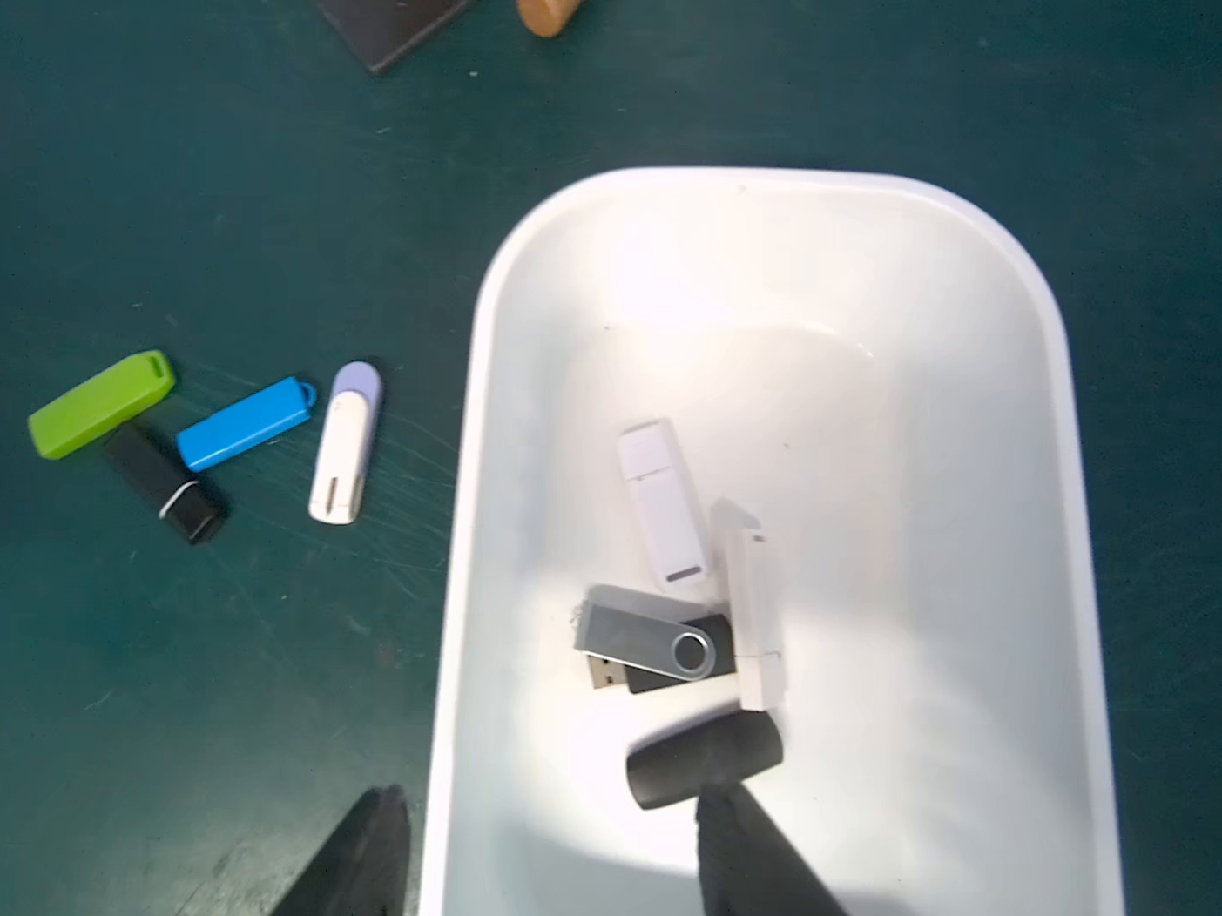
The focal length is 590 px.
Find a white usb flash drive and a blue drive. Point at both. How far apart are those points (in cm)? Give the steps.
White usb flash drive: at (357, 394), depth ≈ 23.5 cm
Blue drive: at (264, 415), depth ≈ 23.7 cm
Offset across the image ≈ 3.9 cm
Depth offset = 23.7 − 23.5 = 0.2 cm
Distance = √(offset across the image² + depth offset²) = √(3.9² + 0.2²) = 3.9 cm
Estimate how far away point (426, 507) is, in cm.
23.5
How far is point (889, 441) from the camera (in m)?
0.225
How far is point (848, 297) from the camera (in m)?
0.213
